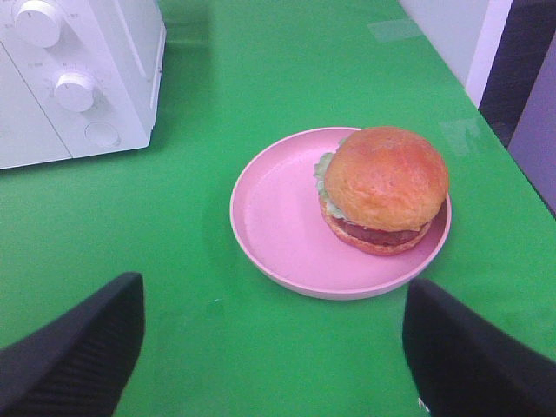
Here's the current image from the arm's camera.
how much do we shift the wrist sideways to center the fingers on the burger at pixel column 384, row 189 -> Right by 7.6 centimetres
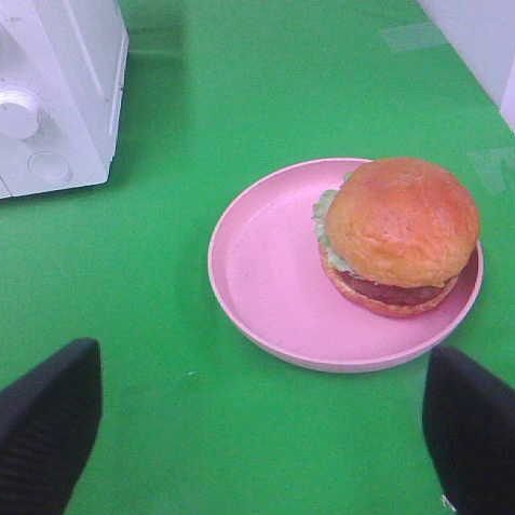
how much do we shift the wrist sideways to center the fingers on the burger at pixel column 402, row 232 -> Right by 7.7 centimetres
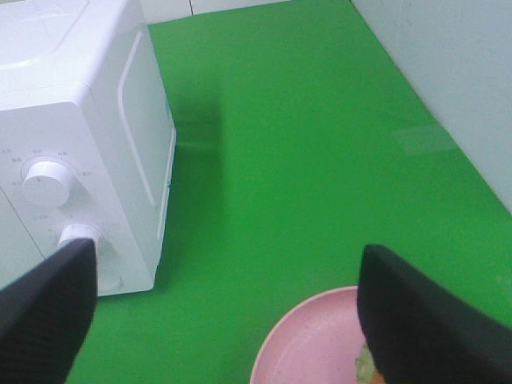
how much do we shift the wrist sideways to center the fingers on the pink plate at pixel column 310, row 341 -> Right by 6.8 centimetres
